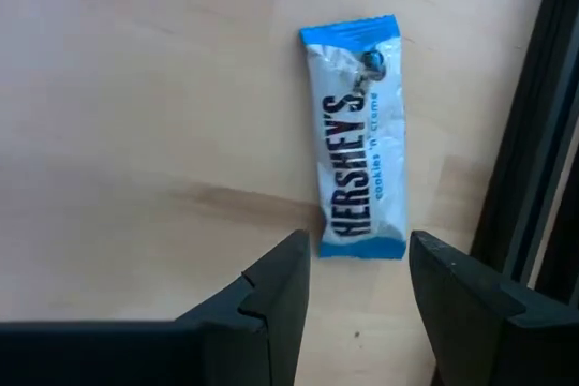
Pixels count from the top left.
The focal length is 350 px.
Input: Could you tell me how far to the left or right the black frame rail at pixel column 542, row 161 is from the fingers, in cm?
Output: 7.9 right
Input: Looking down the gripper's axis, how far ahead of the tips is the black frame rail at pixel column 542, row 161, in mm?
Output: 50
